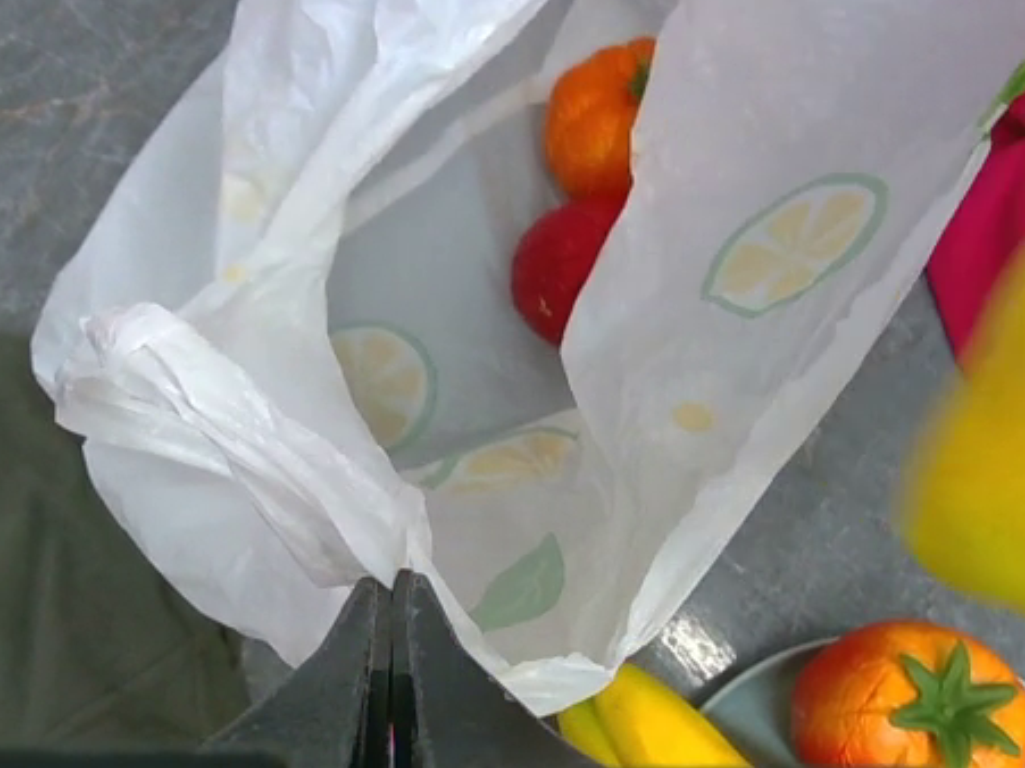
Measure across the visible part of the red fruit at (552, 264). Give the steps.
Real span: about 5.4 cm
Endpoints: (527, 320), (583, 198)
Apparent span = sqrt((583 - 527)^2 + (320 - 198)^2) = 134 px
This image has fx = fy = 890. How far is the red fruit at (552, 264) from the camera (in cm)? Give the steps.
Depth = focal length * real span / apparent span = 890 * 5.4 / 134 = 35.9 cm
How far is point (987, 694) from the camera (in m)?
0.304
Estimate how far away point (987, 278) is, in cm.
40.0
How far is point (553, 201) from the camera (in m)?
0.414
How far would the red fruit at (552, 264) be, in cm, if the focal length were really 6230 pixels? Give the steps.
Depth = focal length * real span / apparent span = 6230 * 5.4 / 134 = 251.1 cm
